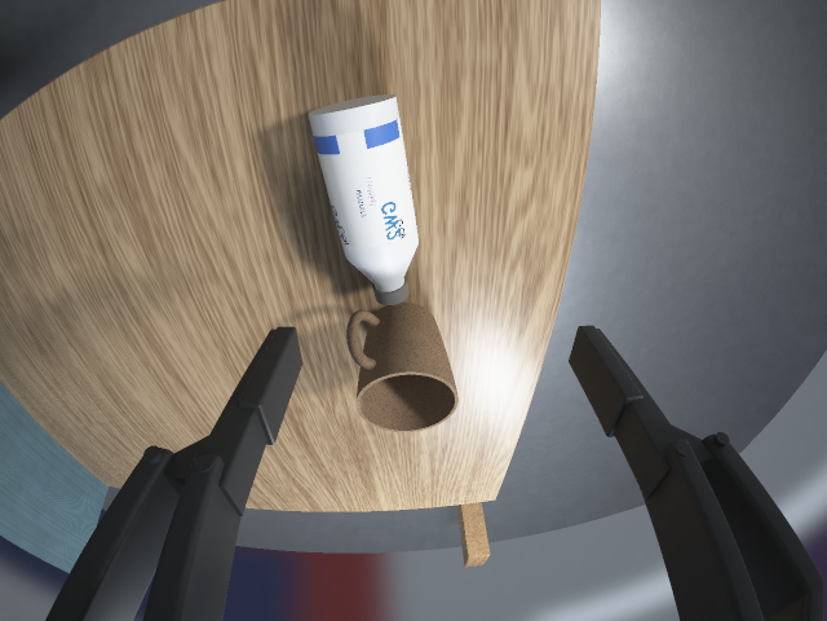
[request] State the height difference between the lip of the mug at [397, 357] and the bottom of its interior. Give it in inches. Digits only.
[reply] 3.8
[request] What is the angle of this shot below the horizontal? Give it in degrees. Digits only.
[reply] 50
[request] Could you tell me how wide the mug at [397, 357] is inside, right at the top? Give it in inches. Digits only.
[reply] 3.3
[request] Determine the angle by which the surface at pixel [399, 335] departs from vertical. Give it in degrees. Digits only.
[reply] 5
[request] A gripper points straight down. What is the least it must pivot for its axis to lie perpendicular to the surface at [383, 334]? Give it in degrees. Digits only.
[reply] 84
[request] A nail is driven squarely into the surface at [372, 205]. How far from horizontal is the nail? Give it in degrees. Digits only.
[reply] 84
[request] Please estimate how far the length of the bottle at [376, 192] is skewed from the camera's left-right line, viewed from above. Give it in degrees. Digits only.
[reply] 82
